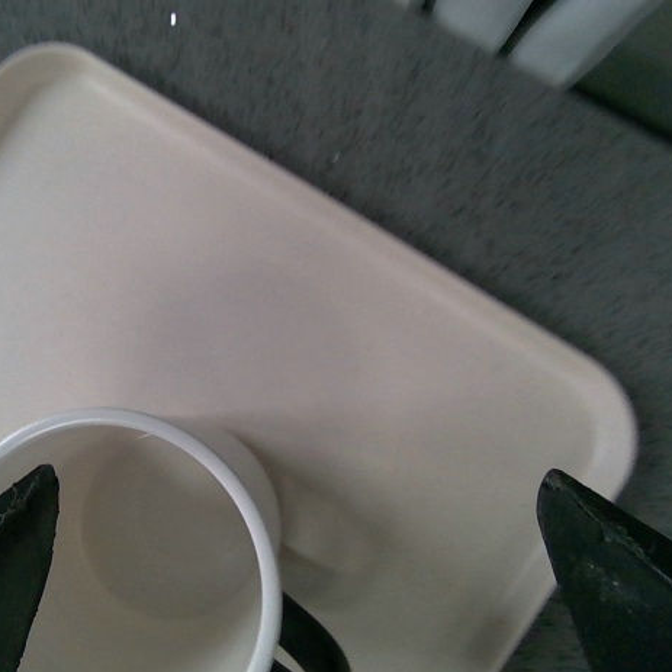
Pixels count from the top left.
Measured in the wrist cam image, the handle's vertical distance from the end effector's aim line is 3.2 inches down.
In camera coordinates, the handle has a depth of 6.4 inches.
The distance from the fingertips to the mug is 6.2 inches.
